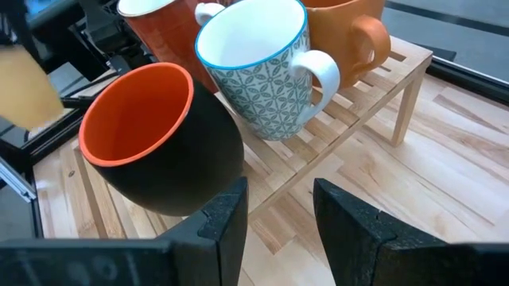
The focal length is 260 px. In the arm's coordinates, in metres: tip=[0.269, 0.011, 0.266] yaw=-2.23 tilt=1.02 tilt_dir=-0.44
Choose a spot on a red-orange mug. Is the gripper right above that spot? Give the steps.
Red-orange mug: pixel (151, 136)
Spot straight below the gripper: (340, 281)
Gap right in the picture ≈ -0.127 m
Gap up in the picture ≈ 0.090 m
Picture right, in the arm's axes = (cos(yaw), sin(yaw)) = (cos(-2.23), sin(-2.23)) = (-0.612, -0.790)
Picture up, in the arm's axes = (-sin(yaw), cos(yaw)) = (0.790, -0.612)
Move = gap right × picture right + gap up × picture up = -0.127 × (-0.612, -0.790) + 0.090 × (0.790, -0.612) = (0.149, 0.045) m
New position = tip + move = (0.269, 0.011) + (0.149, 0.045) = (0.418, 0.056) m
Distance to move = √(0.149² + 0.045²) = 0.156 m
Lined up (within 0.02 m)? 0.156 ≥ 0.02, so no
